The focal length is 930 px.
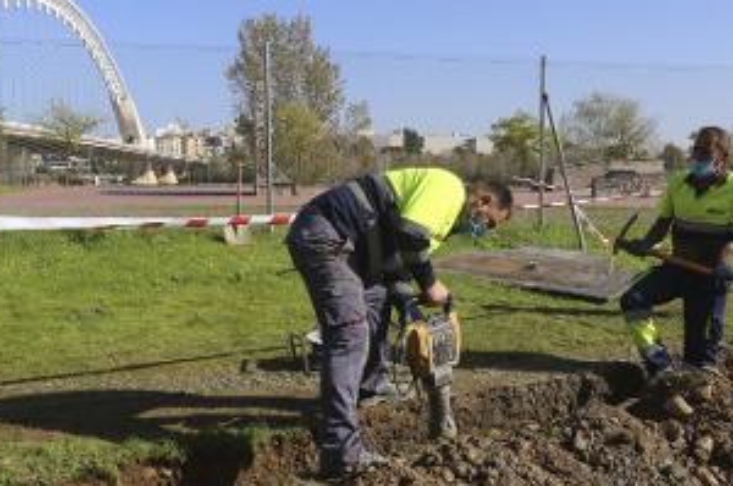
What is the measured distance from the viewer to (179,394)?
20.0 feet

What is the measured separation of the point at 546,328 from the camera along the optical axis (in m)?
8.22

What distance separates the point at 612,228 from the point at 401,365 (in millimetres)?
11004

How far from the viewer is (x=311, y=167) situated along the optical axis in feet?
75.6

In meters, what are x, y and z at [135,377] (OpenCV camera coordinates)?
(-1.64, 0.96, 6.55)

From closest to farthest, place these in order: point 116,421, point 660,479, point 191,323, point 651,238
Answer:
point 660,479 → point 116,421 → point 651,238 → point 191,323

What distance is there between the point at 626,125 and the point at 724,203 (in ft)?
57.7

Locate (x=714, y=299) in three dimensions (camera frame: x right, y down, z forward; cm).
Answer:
(236, 39, 625)

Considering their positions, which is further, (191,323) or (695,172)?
(191,323)

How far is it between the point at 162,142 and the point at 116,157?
103 inches

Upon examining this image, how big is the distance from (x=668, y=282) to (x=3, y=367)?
15.8 ft

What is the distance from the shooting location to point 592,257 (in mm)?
11441

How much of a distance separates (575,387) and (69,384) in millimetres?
3508

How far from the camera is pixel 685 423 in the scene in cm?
483

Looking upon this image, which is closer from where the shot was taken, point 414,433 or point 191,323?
point 414,433

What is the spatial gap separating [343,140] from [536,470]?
2242 centimetres

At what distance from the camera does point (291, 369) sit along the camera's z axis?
671cm

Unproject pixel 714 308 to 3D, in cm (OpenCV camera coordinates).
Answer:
(236, 45, 627)

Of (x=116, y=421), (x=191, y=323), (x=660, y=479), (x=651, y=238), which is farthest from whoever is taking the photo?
(x=191, y=323)

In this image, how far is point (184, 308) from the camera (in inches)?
357

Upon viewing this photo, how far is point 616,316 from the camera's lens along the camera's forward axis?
29.5 ft

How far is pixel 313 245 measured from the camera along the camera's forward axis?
460 cm

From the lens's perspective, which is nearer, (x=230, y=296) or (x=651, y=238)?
(x=651, y=238)
